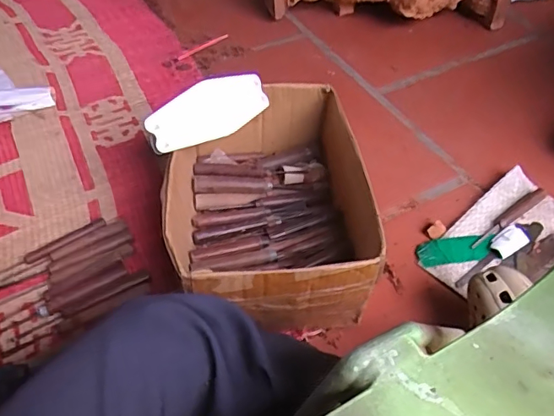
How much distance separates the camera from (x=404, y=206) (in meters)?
0.78

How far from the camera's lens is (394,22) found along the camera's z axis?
42.82 inches

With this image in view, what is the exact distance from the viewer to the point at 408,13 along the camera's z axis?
103.0 centimetres

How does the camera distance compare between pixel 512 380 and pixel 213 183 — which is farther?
pixel 213 183

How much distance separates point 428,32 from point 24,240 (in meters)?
0.91

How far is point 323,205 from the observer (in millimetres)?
744

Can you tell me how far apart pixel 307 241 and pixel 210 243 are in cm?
13.6

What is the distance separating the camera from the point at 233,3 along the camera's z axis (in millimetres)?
1206

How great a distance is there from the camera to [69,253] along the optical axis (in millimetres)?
691

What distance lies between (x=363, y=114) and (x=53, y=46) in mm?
642

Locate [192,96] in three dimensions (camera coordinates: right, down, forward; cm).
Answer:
(-10.8, -14.2, 63.0)

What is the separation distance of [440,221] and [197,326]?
1.501 feet

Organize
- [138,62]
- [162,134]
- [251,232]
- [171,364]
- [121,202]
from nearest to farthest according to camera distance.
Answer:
[171,364] → [162,134] → [251,232] → [121,202] → [138,62]

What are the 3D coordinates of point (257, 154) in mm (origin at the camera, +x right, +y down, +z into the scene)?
(-32, -87, 797)

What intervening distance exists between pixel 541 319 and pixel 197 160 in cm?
53.4

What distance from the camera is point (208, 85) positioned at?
0.65m

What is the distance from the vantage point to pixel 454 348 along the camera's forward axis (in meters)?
0.37

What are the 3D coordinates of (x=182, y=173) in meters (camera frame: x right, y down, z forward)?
(-0.127, -0.046, 0.668)

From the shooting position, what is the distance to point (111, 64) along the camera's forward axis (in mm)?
966

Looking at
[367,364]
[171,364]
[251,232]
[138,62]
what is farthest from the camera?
[138,62]

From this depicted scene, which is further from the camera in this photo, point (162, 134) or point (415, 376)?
point (162, 134)

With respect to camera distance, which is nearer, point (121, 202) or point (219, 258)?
point (219, 258)

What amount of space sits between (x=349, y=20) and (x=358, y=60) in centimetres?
8.8
